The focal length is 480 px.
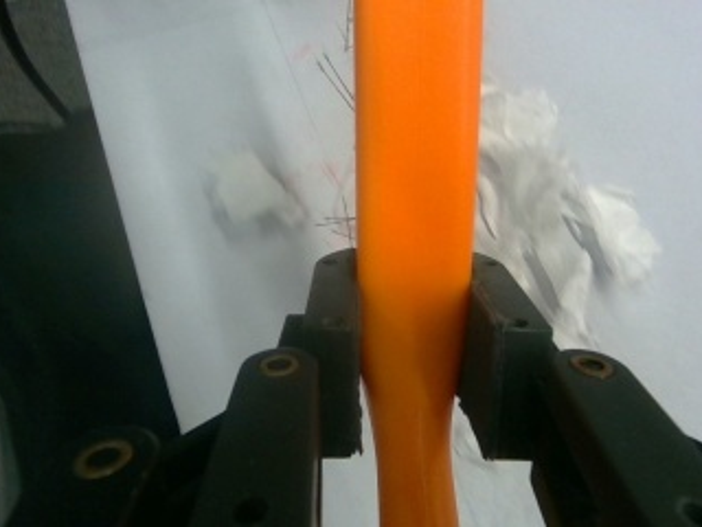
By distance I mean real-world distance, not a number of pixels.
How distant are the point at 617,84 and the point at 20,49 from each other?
1.19 meters

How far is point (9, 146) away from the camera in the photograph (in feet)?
1.09

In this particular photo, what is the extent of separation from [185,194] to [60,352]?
13.6 centimetres

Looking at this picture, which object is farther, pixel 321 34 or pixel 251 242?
pixel 321 34

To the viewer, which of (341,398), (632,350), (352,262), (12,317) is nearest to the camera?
(341,398)

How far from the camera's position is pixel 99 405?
28.8 cm

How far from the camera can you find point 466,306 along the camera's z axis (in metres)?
0.09

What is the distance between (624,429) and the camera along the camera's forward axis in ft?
0.19

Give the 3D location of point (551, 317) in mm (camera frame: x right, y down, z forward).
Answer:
(100, 27, 235)

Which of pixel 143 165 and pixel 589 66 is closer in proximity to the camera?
pixel 143 165

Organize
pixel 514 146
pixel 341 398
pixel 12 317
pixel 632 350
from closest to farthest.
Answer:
pixel 341 398
pixel 632 350
pixel 514 146
pixel 12 317

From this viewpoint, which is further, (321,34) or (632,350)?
(321,34)

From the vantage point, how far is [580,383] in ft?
0.22

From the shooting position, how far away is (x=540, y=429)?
7.5 cm

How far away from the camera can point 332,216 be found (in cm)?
24.6

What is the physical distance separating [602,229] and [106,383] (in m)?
0.30

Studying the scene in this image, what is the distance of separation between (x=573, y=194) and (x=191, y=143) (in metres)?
0.21

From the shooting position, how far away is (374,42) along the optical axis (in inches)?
3.14

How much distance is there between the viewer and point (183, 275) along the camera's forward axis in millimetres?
234

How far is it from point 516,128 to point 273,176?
13.9 centimetres

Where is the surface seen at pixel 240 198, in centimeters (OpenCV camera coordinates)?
(-5.5, -3.2, 23.9)

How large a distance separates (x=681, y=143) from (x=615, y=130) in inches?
1.56

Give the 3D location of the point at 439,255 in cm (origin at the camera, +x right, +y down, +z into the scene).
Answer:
(1.6, -0.1, 8.6)
